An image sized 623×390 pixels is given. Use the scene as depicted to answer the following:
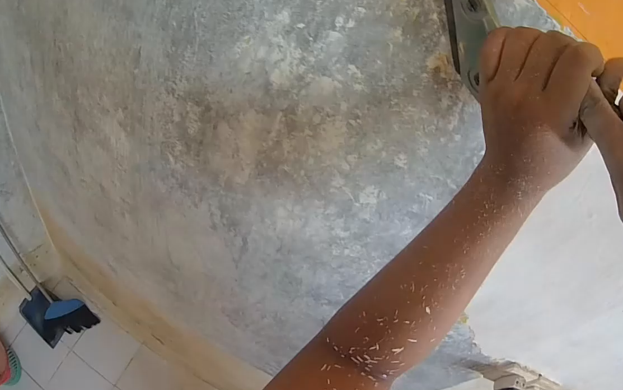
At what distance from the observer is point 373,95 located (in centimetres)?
29.5

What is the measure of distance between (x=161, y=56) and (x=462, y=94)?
1.105 feet

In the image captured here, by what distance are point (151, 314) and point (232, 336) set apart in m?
0.46

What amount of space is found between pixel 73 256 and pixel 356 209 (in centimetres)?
142.7

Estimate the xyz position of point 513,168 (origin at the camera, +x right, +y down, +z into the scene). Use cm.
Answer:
(13.2, -1.6, 19.7)

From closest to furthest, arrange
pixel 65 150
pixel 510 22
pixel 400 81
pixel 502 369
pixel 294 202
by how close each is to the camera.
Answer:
pixel 510 22
pixel 400 81
pixel 294 202
pixel 502 369
pixel 65 150

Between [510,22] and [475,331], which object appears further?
[475,331]

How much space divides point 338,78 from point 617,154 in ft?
0.77

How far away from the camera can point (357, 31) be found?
26.2 cm

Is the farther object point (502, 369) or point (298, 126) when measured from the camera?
point (502, 369)

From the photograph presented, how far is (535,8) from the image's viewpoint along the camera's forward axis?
0.616ft

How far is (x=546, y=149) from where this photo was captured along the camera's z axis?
167 mm

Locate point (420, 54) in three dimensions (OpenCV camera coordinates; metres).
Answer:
(0.088, -0.114, 0.253)

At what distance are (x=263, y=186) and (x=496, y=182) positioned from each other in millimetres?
287

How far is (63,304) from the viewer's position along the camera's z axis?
4.760 ft

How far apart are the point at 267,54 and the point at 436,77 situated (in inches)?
6.25

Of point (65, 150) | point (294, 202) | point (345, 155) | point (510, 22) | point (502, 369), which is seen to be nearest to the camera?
point (510, 22)

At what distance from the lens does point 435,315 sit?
0.794 ft

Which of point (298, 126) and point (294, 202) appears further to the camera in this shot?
point (294, 202)

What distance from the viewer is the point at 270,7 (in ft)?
0.91

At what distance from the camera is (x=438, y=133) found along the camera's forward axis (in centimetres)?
29.3

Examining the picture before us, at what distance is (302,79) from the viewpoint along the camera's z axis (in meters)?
0.31

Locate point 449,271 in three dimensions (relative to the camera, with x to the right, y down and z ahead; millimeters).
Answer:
(100, 57, 234)
